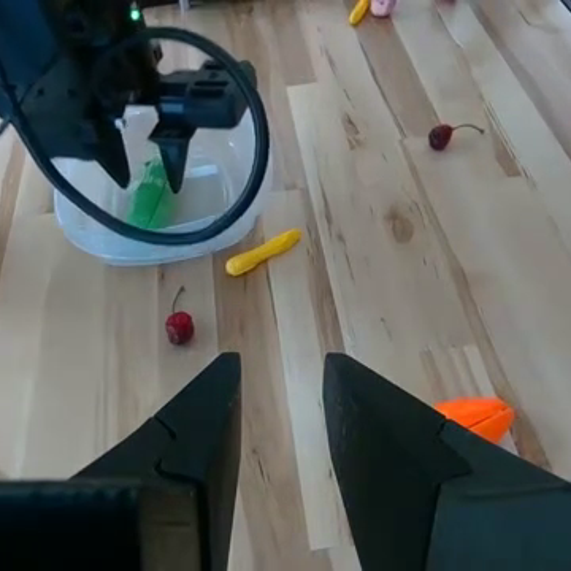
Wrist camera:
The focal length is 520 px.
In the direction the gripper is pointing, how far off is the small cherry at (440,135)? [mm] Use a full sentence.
Along the gripper's pointing direction, the small cherry at (440,135) lies ahead of the fingertips by 373 mm.
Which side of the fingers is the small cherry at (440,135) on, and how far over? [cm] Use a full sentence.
In the left-right direction, the small cherry at (440,135) is displaced from the claw by 16.0 cm to the right.
